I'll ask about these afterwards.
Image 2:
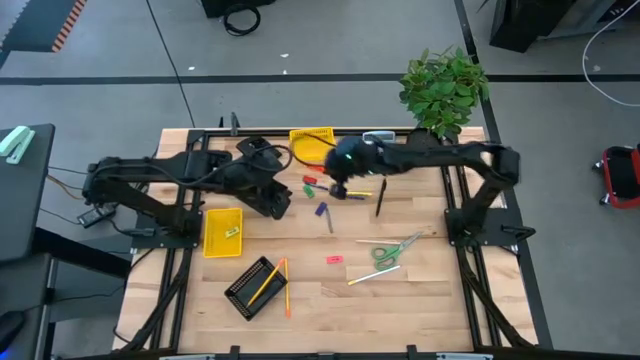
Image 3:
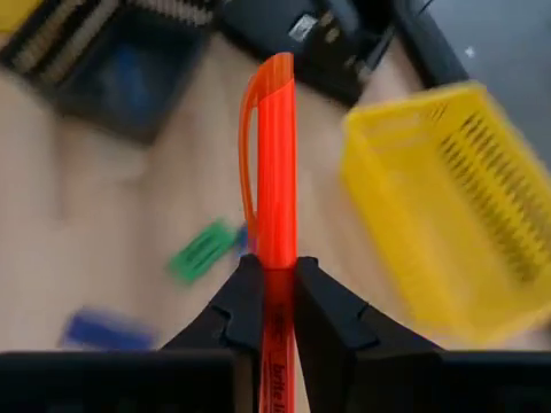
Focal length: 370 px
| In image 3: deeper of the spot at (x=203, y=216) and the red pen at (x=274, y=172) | the spot at (x=203, y=216) |
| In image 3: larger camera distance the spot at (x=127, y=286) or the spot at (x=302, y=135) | the spot at (x=302, y=135) |
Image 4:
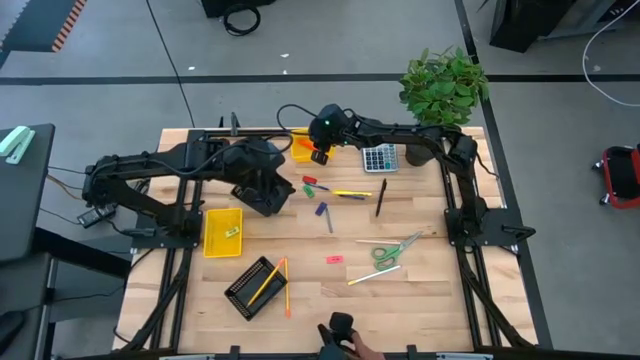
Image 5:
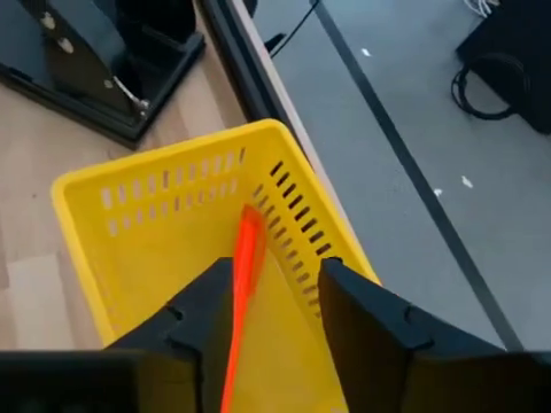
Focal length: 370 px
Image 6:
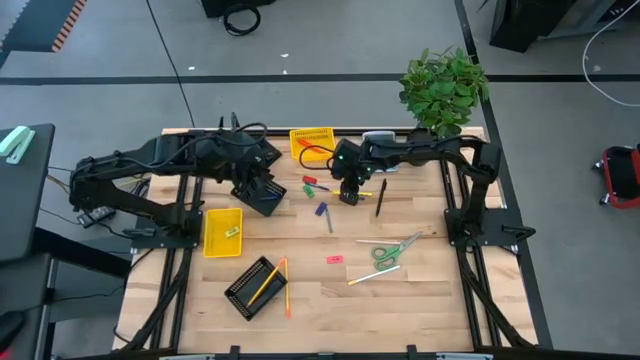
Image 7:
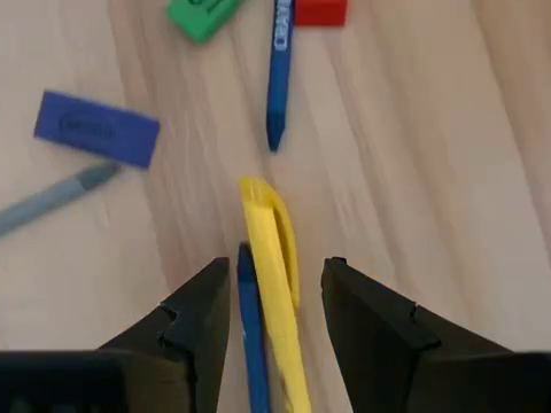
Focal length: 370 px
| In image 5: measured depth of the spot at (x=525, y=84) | 1.741 meters |
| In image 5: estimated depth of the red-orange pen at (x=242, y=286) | 0.194 meters |
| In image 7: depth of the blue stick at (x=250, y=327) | 0.139 meters |
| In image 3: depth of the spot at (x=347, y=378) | 0.065 meters |
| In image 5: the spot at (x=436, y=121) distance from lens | 1.674 meters |
